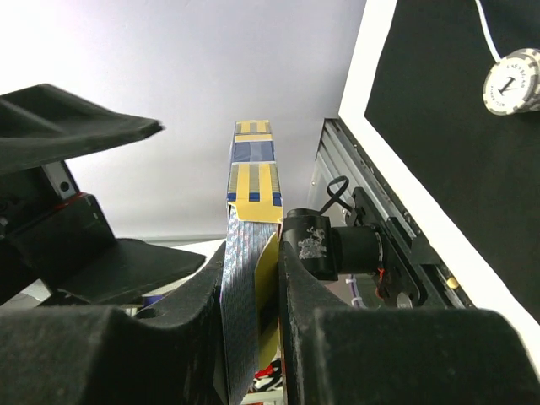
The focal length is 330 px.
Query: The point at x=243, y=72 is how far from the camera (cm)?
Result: 55.4 centimeters
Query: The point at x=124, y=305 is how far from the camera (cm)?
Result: 18.3 centimeters
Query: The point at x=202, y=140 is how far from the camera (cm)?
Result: 62.6 centimeters
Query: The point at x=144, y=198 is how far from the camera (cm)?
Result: 69.1 centimeters
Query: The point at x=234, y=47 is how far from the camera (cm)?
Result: 52.7 centimeters
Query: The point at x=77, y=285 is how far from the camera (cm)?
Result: 19.1 centimeters
